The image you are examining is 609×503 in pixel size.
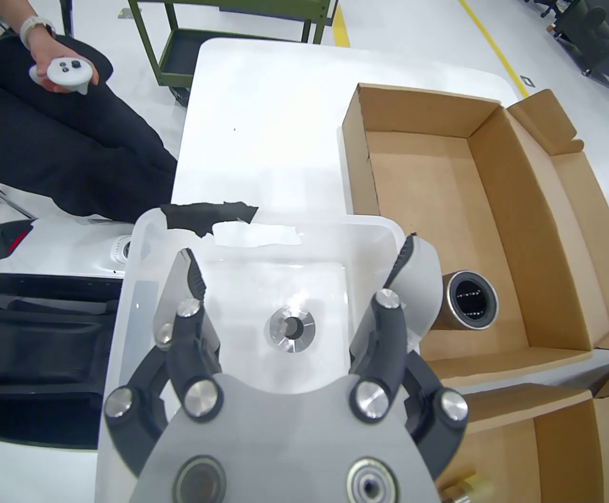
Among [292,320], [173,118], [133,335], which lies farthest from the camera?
[173,118]

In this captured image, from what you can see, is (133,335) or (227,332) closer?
(133,335)

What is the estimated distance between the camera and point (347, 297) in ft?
0.813

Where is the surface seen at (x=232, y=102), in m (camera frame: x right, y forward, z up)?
(-0.093, 0.323, 0.200)

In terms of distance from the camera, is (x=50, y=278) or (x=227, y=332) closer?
(x=227, y=332)

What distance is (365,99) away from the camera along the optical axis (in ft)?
0.908

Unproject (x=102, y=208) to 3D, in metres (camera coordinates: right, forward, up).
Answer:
(-0.407, 0.459, 0.065)

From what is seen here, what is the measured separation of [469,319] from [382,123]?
266 millimetres

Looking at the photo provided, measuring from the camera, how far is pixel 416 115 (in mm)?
301

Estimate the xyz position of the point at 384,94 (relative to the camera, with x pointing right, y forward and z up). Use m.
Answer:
(0.108, 0.271, 0.179)

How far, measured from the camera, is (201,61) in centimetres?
34.6

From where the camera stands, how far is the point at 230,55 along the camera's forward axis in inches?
13.97

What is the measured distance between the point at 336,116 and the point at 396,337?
33.9 cm

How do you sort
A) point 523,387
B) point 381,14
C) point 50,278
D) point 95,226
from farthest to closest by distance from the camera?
point 381,14
point 95,226
point 50,278
point 523,387

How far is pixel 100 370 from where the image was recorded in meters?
0.454

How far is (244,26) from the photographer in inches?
51.59

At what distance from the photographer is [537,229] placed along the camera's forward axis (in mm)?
243

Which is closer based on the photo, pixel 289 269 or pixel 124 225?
pixel 289 269

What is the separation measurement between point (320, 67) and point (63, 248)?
61.5 cm

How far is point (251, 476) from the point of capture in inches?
1.73

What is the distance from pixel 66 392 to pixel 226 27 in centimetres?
180.2

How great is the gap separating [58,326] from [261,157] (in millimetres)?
578

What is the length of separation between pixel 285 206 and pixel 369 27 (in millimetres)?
1841
